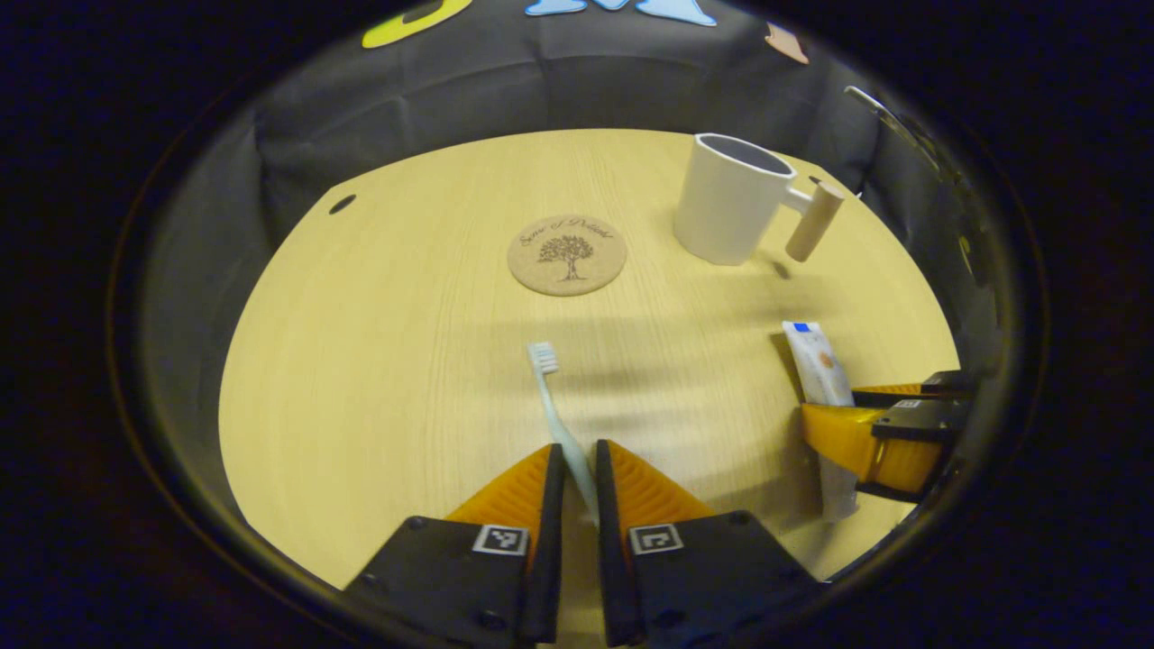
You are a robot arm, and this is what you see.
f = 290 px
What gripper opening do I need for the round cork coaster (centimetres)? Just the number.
9.9

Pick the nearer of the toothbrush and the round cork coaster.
toothbrush

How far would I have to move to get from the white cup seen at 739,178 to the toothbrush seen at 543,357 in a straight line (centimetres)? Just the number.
20.0

